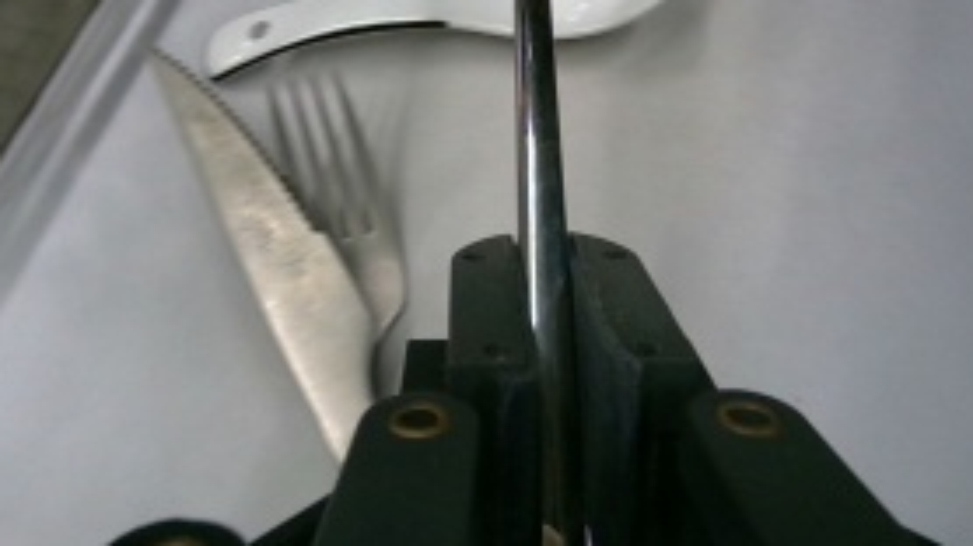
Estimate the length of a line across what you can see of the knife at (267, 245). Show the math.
Physical size ≈ 1.8 cm
Edge pixels: (238, 260), (310, 225)
Size in the image = √((310 - 238)² + (260 - 225)²) = 80 px
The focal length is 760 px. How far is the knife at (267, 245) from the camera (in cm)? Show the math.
Depth = focal length × physical size / size in the image = 760 × 1.8 / 80 = 17.1 cm
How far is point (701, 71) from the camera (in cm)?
19.5
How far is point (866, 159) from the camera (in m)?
0.180
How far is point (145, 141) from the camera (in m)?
0.206
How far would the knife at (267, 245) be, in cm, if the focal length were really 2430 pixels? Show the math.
Depth = focal length × physical size / size in the image = 2430 × 1.8 / 80 = 54.7 cm
